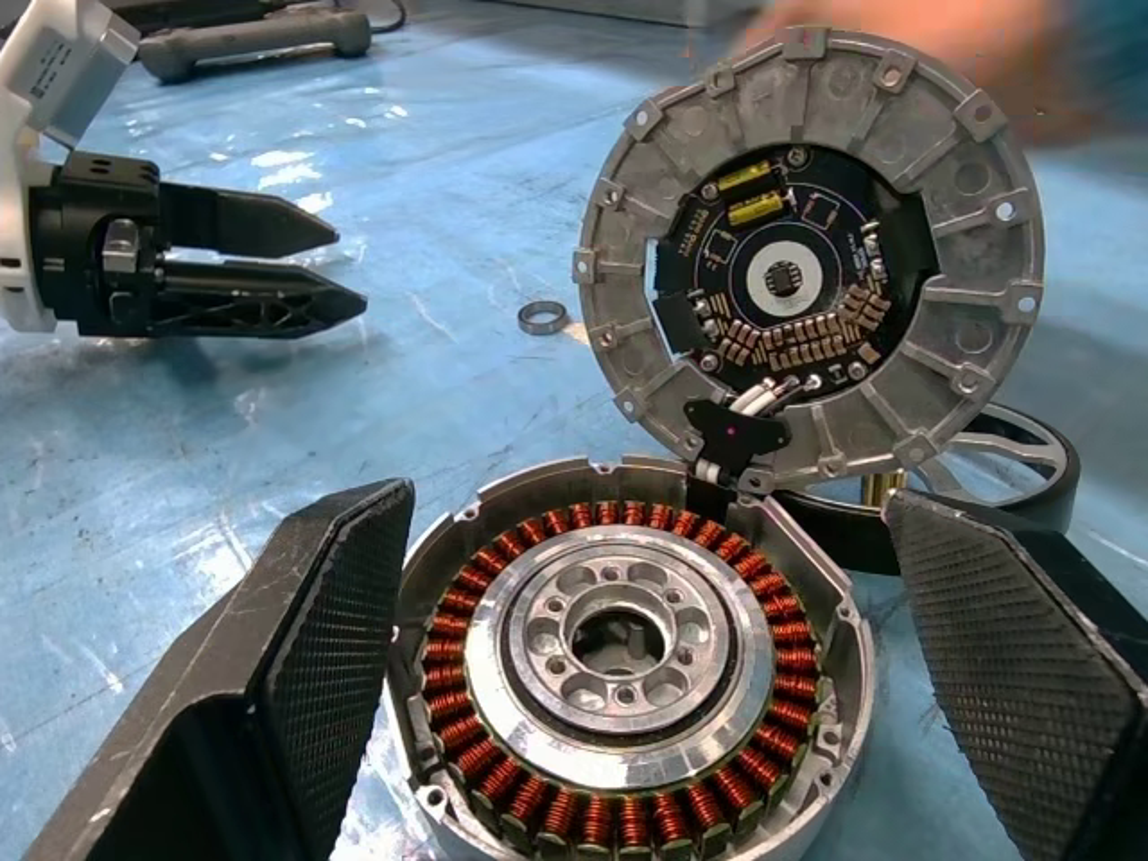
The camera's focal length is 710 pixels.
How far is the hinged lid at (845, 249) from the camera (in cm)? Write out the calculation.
Actual size: about 9.0 cm
Edge pixels: (604, 367), (1025, 163)
Size in the image = sqrt((1025 - 604)^2 + (367 - 163)^2) = 468 px
Depth = focal length * actual size / size in the image = 710 * 9.0 / 468 = 13.7 cm
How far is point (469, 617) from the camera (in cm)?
14.7
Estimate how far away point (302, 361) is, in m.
0.274
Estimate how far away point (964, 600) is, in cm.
8.4
